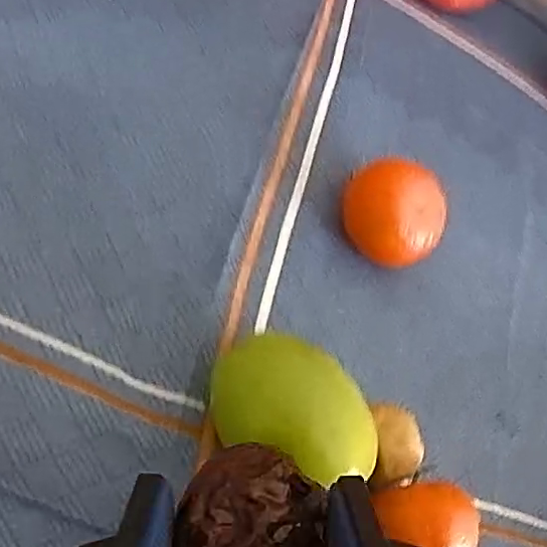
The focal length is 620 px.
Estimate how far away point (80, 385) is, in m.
0.159
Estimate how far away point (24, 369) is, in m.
0.154
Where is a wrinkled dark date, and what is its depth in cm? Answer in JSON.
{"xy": [250, 523], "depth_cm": 11.2}
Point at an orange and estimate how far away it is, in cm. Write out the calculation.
Pixel: (395, 209)
Edge pixels: (394, 158), (394, 267)
Apparent size = 267 − 158 = 109 px
True size ≈ 3.6 cm
Depth = focal length × true size / apparent size = 620 × 3.6 / 109 = 20.5 cm
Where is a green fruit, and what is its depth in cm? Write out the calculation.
Pixel: (279, 391)
Edge pixels: (212, 371), (376, 438)
Apparent size = √((376 − 212)² + (438 − 371)²) = 177 px
True size ≈ 4.5 cm
Depth = focal length × true size / apparent size = 620 × 4.5 / 177 = 15.8 cm
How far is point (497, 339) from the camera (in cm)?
21.7
